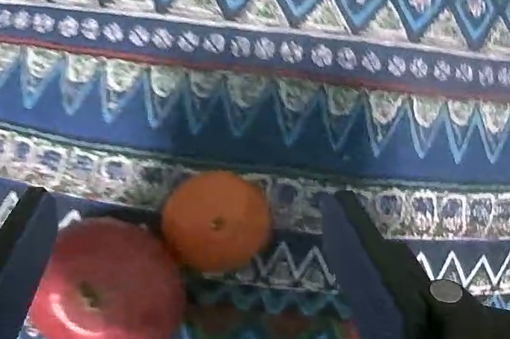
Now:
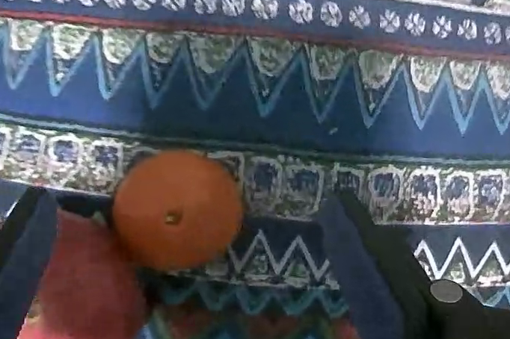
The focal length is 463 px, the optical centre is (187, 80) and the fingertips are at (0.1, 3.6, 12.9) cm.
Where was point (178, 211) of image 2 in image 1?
[215, 223]
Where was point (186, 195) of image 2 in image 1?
[221, 210]
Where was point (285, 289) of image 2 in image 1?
[303, 292]
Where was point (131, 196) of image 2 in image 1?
[175, 210]
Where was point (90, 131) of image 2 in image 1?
[139, 153]
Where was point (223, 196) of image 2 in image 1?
[252, 211]
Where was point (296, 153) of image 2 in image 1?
[314, 176]
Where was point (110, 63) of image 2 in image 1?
[157, 96]
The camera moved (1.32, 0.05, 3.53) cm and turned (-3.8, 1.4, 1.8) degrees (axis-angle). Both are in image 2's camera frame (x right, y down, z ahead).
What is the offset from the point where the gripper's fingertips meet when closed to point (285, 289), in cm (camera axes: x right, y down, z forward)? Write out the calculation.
Same point in image 1: (303, 292)
Lens distortion: too large to triangulate
Estimated depth: about 17.7 cm
Right of the camera: about 4.1 cm
Down from the camera: about 8.8 cm
Offset = (right, down, depth) - fingertips = (4.1, 8.8, 17.7) - (0.1, 3.6, 12.9) = (4.0, 5.2, 4.8) cm
Would closing now pinch that exact spot? no
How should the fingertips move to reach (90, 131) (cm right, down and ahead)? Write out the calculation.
Same point in image 1: (139, 153)
Lens distortion: small
Without the rotation = (139, 153) rotated by (3.8, -1.4, -1.8) degrees = (130, 124)
Shift in x = 130 - 90 = 40 px
Pixels from centre = 130 - 187 = -57 px
Depth = (focal length * move right - pixels from centre * move ahead) / shift = (463 * 1.32 - (-57) * 3.53) / 40 = (611.16 - (-201.21)) / 40 = 812.37 / 40 = 20.3 cm
Right of the camera = (x - centre x) * depth / focal length = (90 - 187) * 20.3 / 463 = -4.3 cm
Down from the camera = (y - centre y) * depth / focal length = (131 - 80) * 20.3 / 463 = 2.2 cm
Offset = (right, down, depth) - fingertips = (-4.3, 2.2, 20.3) - (0.1, 3.6, 12.9) = (-4.4, -1.4, 7.4) cm
Would closing now pinch that exact spot? no
